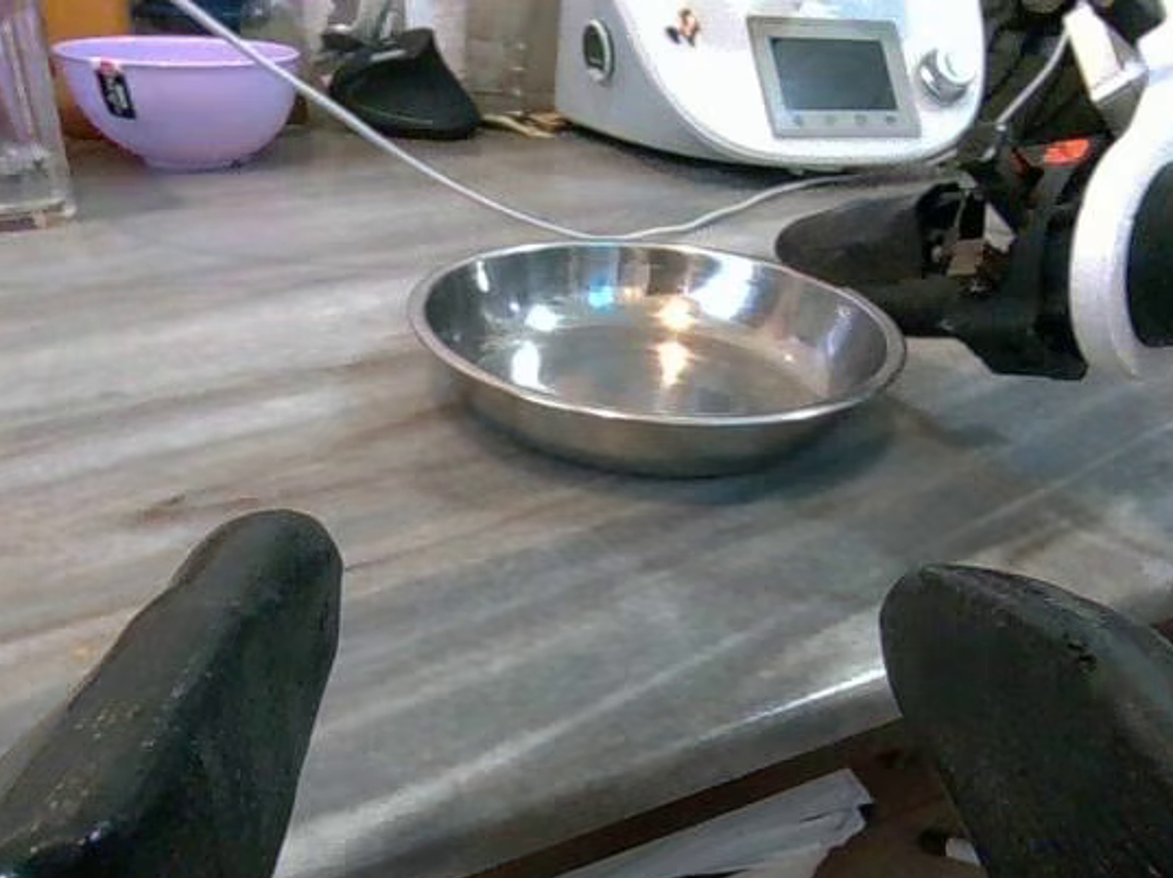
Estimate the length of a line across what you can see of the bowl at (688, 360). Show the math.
True size ≈ 13.2 cm
Edge pixels: (431, 350), (899, 369)
Apparent size = √((899 - 431)² + (369 - 350)²) = 468 px
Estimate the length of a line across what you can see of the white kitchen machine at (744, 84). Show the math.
True size ≈ 30.5 cm
Edge pixels: (558, 84), (981, 84)
Apparent size = 981 - 558 = 423 px
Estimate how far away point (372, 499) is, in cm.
23.7
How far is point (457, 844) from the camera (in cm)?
15.6
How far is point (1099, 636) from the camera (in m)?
0.075
